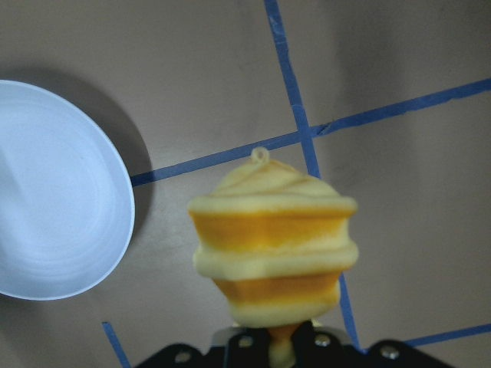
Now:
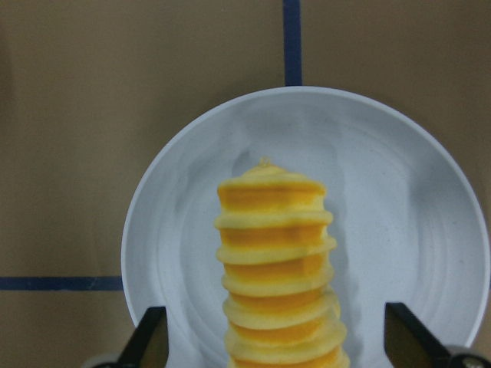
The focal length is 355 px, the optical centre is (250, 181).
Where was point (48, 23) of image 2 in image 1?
out of view
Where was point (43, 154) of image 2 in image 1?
out of view
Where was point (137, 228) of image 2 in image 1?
out of view
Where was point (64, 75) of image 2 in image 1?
out of view
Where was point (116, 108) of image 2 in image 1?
out of view
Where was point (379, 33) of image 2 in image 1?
[28, 29]
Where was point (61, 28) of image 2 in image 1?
out of view
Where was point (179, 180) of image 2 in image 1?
out of view
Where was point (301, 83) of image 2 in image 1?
out of view
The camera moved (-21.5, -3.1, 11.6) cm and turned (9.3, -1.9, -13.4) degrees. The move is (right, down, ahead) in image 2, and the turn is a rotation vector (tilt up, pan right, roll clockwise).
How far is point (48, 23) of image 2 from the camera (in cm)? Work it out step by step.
Match in image 1: out of view, so can't triangulate
Depth by eye ≈ 21.9 cm
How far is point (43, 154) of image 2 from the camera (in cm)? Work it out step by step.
Match in image 1: out of view, so can't triangulate
Depth by eye ≈ 23.1 cm
